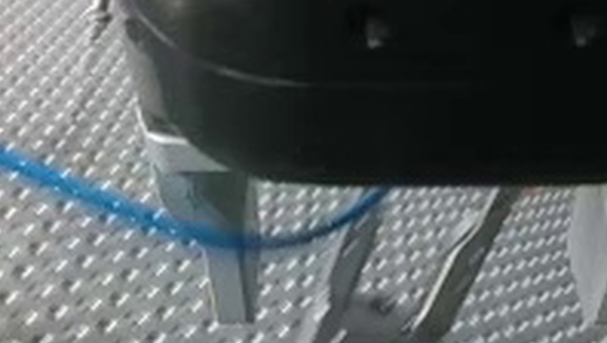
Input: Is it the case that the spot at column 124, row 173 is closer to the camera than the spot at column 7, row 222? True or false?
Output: False
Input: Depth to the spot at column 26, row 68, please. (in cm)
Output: 57.2
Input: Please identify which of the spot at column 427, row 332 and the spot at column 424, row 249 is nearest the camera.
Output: spot at column 427, row 332
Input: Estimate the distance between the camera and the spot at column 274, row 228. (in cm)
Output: 49.5
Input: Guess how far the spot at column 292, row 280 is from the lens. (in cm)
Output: 45.4
